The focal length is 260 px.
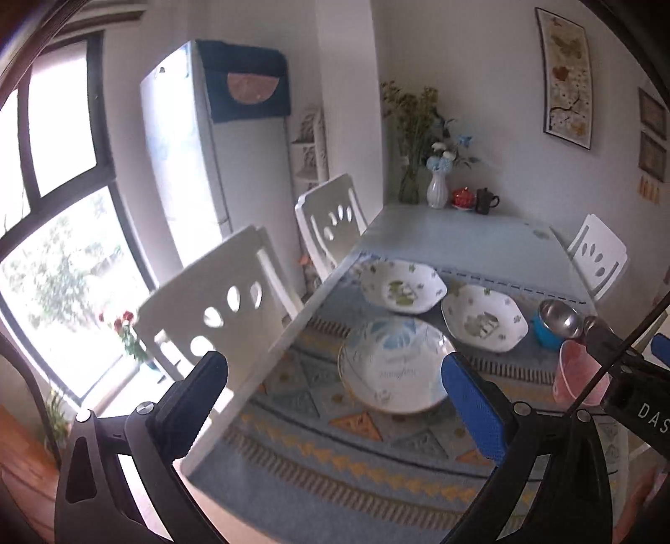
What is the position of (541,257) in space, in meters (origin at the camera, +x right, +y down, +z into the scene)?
(0.701, -0.072, 0.650)

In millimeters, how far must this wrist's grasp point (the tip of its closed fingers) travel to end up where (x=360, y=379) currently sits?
292

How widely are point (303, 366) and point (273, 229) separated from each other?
3.277 feet

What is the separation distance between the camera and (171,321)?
0.388m

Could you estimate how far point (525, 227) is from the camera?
0.836 m

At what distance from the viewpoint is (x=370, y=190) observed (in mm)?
1014

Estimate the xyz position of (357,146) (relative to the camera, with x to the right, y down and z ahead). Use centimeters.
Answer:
(9.9, -52.8, 92.5)

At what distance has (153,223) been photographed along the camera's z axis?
4.021 feet

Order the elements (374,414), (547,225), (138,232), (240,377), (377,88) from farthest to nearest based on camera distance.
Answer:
(138,232), (547,225), (377,88), (240,377), (374,414)

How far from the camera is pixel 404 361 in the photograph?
1.355ft

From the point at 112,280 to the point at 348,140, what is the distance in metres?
1.583

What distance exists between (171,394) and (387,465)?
0.323 metres

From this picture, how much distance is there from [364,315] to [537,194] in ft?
3.286

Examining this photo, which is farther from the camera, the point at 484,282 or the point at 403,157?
the point at 403,157

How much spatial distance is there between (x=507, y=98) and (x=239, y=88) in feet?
3.615

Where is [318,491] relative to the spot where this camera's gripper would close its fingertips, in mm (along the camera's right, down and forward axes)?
(-18, 243, 121)

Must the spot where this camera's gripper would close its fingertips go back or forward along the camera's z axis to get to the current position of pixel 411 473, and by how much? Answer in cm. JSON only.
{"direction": "forward", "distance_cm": 13.0}

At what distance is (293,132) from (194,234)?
71.5 centimetres

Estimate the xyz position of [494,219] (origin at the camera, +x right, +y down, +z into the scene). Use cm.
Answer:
(67.6, -25.1, 90.2)

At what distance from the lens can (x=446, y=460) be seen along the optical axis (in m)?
0.267

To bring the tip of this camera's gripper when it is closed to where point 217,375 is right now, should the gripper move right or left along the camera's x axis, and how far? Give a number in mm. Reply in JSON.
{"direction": "left", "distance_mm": 49}

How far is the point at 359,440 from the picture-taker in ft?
1.029

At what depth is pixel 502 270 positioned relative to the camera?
2.001ft

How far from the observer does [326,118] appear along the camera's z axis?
903 millimetres

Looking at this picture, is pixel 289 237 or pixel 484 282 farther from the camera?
pixel 289 237

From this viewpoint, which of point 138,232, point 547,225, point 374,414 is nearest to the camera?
point 374,414

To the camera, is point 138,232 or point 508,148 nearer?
point 508,148
